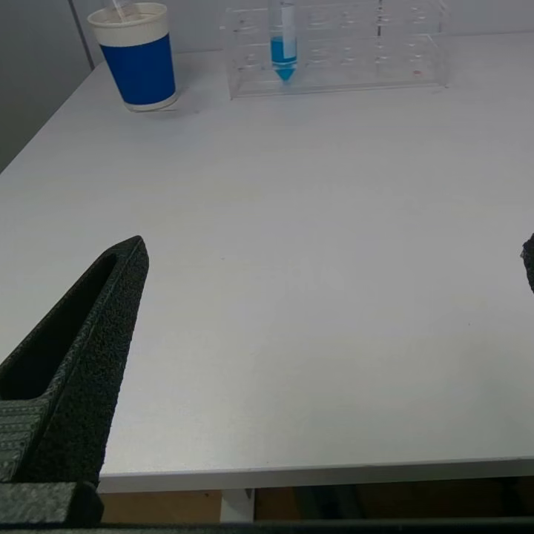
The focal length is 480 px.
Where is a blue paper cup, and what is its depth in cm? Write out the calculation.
Position in the image: (132, 39)
Opposite edges: (109, 63), (170, 51)
Apparent size = √((170 − 109)² + (63 − 51)²) = 62 px
Real size ≈ 6.4 cm
Distance from the camera = focal length × real size / apparent size = 480 × 6.4 / 62 = 49.5 cm
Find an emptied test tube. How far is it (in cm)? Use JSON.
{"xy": [283, 43], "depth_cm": 51.1}
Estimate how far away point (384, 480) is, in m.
0.221
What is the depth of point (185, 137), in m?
0.467
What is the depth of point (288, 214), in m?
0.360
